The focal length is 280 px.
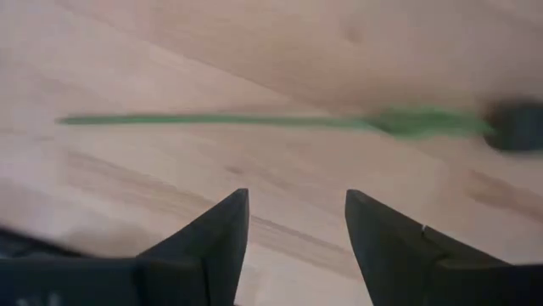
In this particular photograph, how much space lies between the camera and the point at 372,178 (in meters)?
0.20

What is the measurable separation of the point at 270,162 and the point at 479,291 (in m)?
0.16

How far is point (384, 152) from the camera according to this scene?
0.635ft

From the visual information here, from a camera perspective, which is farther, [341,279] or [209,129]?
[341,279]

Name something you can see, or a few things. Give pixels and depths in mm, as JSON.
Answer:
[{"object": "bare green stem", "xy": [237, 121], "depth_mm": 194}]

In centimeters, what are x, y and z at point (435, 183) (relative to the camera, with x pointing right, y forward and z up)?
(12.1, 19.8, -2.3)

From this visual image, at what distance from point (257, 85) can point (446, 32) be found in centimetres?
12.2

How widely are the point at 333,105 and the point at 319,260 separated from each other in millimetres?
129

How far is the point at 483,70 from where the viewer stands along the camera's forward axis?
0.17 metres

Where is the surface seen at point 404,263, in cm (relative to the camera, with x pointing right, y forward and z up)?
(3.1, 6.2, -2.5)

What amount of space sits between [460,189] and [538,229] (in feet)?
0.23

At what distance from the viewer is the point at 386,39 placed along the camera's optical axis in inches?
6.68

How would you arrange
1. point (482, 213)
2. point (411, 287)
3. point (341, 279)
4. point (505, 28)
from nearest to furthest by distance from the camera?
point (411, 287) → point (505, 28) → point (482, 213) → point (341, 279)

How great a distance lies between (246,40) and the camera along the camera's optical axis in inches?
6.93

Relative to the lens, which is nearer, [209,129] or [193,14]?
[193,14]

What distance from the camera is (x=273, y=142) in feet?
0.65

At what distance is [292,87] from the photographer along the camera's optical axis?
0.18 meters

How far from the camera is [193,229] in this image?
6.8 cm
